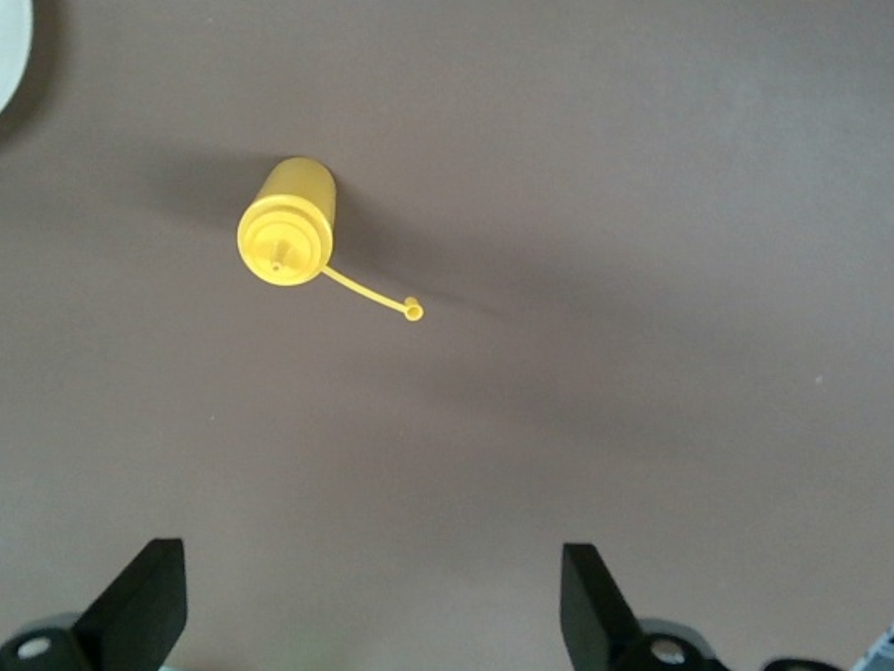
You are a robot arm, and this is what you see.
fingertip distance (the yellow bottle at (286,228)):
19cm
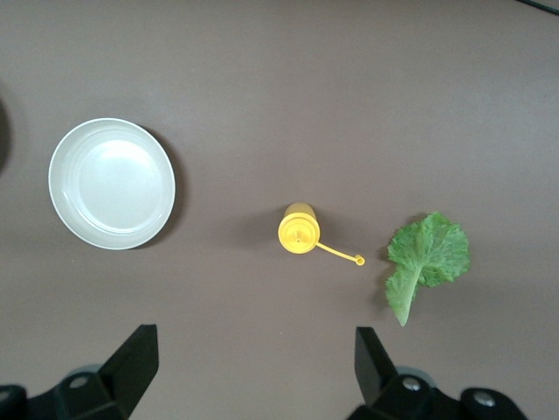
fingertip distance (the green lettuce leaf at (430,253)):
40cm
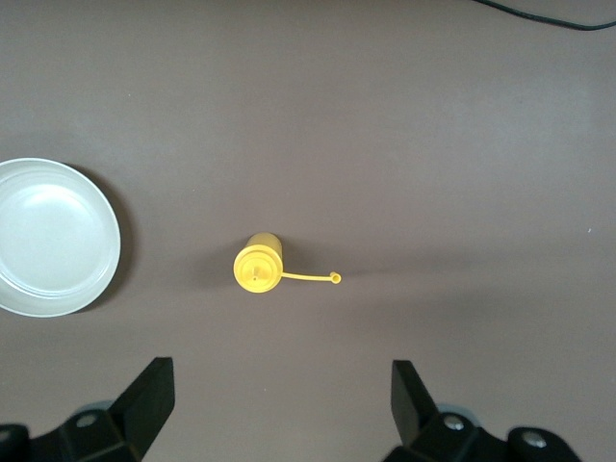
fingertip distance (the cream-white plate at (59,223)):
44cm
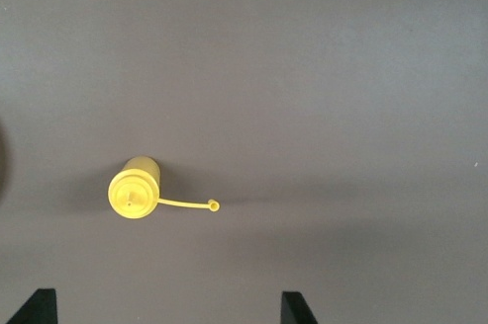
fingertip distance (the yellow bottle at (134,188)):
19cm
